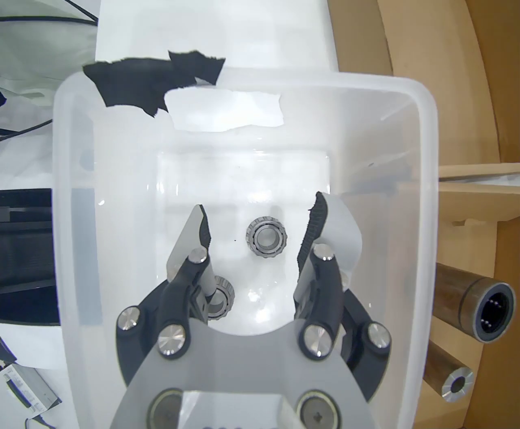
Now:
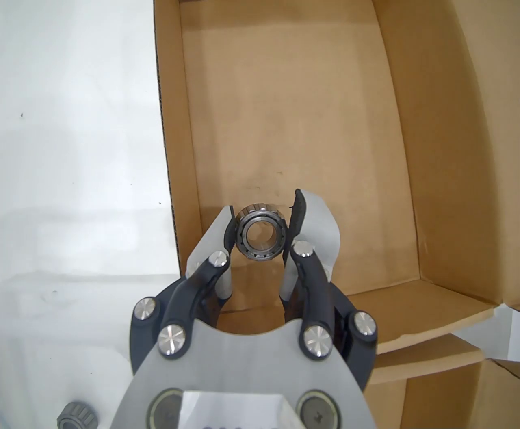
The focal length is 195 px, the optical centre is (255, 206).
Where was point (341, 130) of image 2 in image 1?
[444, 42]
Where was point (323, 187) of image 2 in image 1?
[435, 82]
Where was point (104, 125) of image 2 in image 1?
[252, 12]
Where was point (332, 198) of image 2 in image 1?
[442, 91]
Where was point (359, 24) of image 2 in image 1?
out of view
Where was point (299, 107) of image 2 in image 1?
[413, 19]
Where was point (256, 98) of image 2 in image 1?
[381, 7]
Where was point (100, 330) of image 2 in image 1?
[247, 196]
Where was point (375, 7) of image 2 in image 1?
out of view
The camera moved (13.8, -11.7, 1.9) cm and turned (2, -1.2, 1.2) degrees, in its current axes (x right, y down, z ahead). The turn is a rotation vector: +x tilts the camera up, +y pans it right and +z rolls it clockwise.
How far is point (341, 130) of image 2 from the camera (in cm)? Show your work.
In image 1: (444, 42)
Lens distortion: too large to triangulate
Depth ≈ 17.7 cm
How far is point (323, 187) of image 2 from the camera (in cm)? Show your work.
In image 1: (435, 82)
Lens distortion: too large to triangulate
Depth ≈ 17.6 cm
